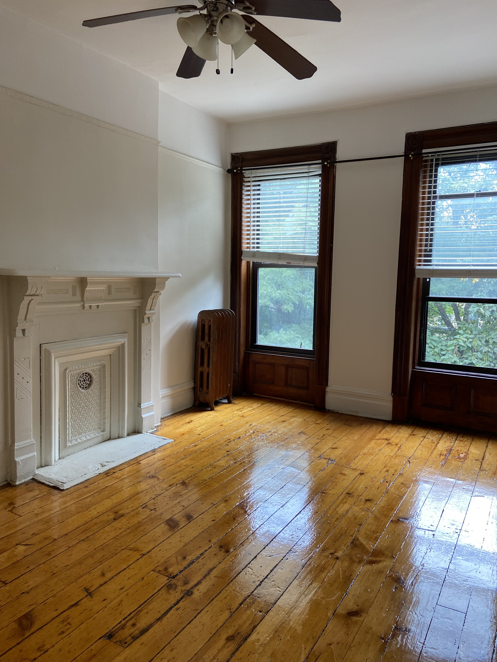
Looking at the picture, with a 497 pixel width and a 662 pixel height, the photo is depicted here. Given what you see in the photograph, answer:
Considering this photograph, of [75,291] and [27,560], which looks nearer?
[27,560]

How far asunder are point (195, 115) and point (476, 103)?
2535 mm

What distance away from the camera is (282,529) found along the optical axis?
2.65 m

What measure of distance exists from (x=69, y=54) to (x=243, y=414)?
3306 mm

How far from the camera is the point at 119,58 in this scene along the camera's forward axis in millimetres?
3592

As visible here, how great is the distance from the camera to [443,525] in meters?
2.72

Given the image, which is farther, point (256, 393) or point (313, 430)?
point (256, 393)

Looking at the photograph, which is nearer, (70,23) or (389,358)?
(70,23)

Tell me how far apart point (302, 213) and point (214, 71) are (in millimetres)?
1654

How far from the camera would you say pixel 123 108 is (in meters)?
3.76

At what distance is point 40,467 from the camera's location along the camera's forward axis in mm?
3283

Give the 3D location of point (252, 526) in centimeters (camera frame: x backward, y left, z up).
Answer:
(-266, -2, -109)

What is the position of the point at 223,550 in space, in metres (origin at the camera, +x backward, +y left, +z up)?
(-2.43, 0.12, -1.11)

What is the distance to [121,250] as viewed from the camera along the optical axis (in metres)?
3.84

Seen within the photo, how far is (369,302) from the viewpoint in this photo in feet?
15.2

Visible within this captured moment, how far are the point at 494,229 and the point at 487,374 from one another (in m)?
1.26

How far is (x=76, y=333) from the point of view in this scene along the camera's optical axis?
3.48 m

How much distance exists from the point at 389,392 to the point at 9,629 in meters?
3.61

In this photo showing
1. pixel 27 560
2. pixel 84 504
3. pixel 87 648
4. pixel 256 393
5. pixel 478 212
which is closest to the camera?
pixel 87 648

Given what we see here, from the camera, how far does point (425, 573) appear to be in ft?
7.48

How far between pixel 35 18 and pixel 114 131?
861 mm

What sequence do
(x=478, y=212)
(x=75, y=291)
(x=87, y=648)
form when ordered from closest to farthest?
1. (x=87, y=648)
2. (x=75, y=291)
3. (x=478, y=212)

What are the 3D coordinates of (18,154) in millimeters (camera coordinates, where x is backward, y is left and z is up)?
(-3035, 1456, 1120)
